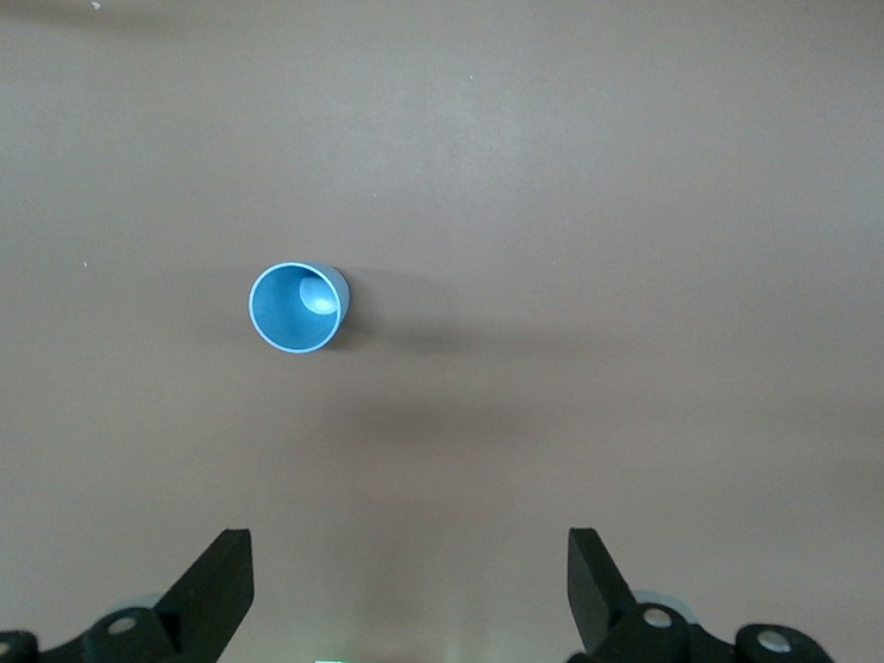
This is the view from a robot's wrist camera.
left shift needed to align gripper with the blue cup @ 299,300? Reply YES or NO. YES.
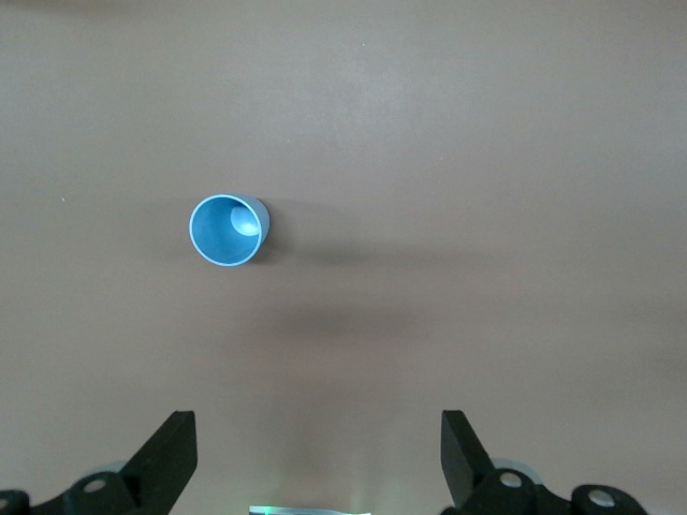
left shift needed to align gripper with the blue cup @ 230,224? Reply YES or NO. YES.
